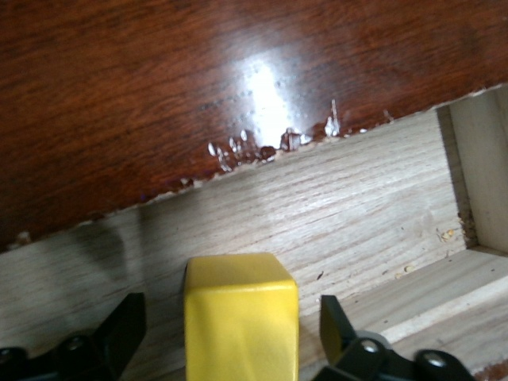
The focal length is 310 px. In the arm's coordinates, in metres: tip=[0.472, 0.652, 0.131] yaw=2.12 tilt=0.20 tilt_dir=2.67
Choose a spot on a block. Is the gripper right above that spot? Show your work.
Block: pixel (240, 322)
Spot straight below the gripper: (235, 303)
Error right in the image ≈ -0.001 m
Error up in the image ≈ 0.005 m, ignoring height (the point only appears below the landing spot because of the viewpoint)
Image right, in the arm's axes = (cos(yaw), sin(yaw)) = (cos(2.12), sin(2.12)) = (-0.522, 0.853)
Image up, in the arm's axes = (-sin(yaw), cos(yaw)) = (-0.853, -0.522)
Move = error right × image right + error up × image up = -0.001 × (-0.522, 0.853) + 0.005 × (-0.853, -0.522) = (-0.004, -0.003) m
Goal = tip + move = (0.472, 0.652) + (-0.004, -0.003) = (0.468, 0.649) m
Distance to move = √((-0.004)² + (-0.003)²) = 0.005 m
Lined up (within 0.02 m)? 0.005 < 0.02, so yes
